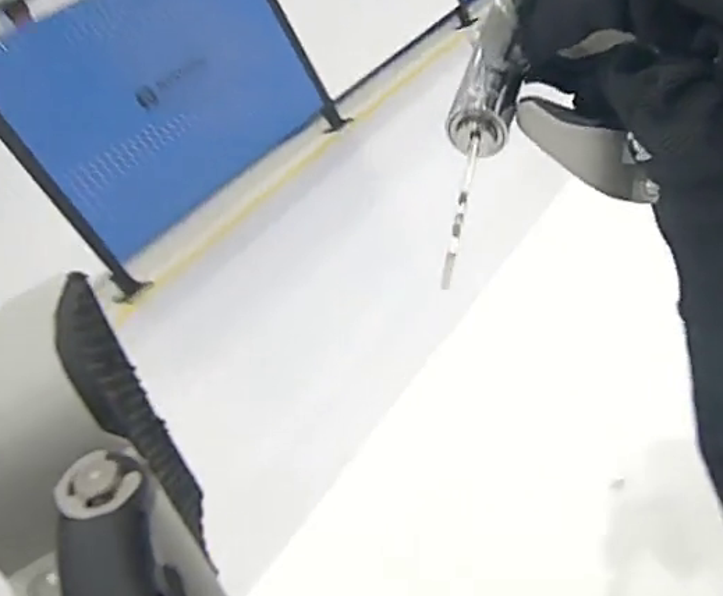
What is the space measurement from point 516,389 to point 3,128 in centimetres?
277.7

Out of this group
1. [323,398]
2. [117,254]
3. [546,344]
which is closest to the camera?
[546,344]

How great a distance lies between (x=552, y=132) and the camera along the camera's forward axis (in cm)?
17.3

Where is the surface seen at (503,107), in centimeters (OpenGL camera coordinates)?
(3.9, 5.3, -18.2)

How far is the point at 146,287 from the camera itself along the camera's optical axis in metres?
3.05

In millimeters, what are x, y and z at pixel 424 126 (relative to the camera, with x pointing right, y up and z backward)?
(287, 790, -3064)

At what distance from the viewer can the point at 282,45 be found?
3.52 m

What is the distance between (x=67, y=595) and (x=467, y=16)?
482.5cm

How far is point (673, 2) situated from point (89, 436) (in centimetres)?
14.1

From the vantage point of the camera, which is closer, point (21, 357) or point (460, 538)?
point (21, 357)

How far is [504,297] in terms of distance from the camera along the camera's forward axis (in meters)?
0.52

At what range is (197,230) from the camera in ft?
10.69

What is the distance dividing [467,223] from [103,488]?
206.6cm

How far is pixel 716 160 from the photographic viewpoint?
0.433 ft

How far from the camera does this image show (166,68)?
311.1cm

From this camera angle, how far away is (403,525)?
0.38m

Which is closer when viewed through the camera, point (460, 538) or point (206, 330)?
point (460, 538)

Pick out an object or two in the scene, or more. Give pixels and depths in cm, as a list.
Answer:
- key (478, 113): 18.1 cm
